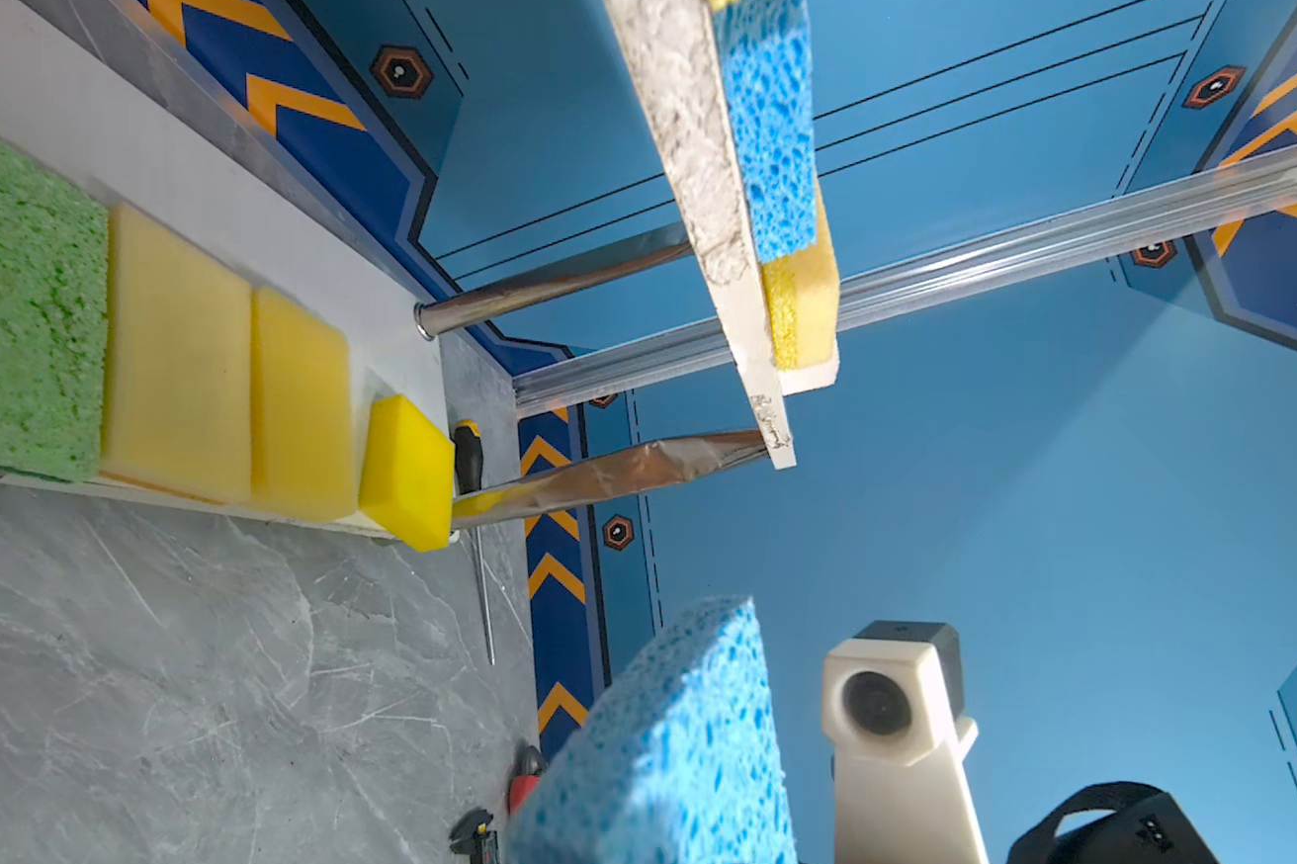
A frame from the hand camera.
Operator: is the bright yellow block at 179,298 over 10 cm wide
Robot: no
